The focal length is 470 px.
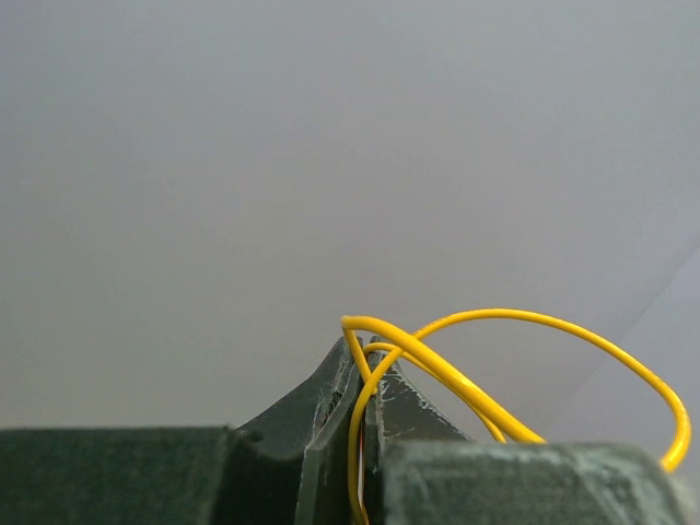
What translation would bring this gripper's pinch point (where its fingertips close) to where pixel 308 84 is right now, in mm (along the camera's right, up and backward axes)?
(-44, 198, -312)

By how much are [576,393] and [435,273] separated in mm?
530

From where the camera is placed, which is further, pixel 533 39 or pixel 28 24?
pixel 533 39

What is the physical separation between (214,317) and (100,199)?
17.7 cm

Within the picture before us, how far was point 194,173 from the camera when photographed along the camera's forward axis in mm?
470

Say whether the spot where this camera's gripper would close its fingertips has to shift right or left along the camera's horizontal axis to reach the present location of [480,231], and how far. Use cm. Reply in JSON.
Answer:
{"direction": "right", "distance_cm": 17.1}

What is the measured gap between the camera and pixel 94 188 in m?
0.452

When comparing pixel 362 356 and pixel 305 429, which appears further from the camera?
pixel 362 356

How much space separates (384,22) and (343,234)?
227 millimetres

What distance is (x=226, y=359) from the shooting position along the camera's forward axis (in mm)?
597

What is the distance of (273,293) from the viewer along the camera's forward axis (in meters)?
0.568

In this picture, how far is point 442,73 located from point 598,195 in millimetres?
331

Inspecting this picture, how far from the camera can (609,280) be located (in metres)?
0.770

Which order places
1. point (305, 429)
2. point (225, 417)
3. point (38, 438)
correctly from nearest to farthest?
1. point (38, 438)
2. point (305, 429)
3. point (225, 417)

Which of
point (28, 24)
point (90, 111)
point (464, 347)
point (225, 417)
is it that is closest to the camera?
point (28, 24)

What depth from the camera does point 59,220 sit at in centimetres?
45.7

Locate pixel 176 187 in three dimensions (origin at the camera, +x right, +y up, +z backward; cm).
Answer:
(-16.7, 7.3, -47.2)

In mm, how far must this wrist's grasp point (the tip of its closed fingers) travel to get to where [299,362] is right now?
505

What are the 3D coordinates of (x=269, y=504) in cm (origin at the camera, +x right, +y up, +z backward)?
(-0.8, -2.3, -4.5)

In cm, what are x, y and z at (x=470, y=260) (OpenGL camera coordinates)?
(16.8, 0.2, -63.9)

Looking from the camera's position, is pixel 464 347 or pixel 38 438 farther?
pixel 464 347

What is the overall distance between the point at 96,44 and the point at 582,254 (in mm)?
673

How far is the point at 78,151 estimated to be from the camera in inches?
17.04

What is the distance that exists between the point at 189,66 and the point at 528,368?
2.340ft

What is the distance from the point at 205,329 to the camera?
0.566 metres

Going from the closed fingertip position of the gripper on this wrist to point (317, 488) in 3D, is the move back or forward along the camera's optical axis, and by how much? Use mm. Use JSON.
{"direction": "back", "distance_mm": 97}

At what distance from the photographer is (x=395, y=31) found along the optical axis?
1.503 feet
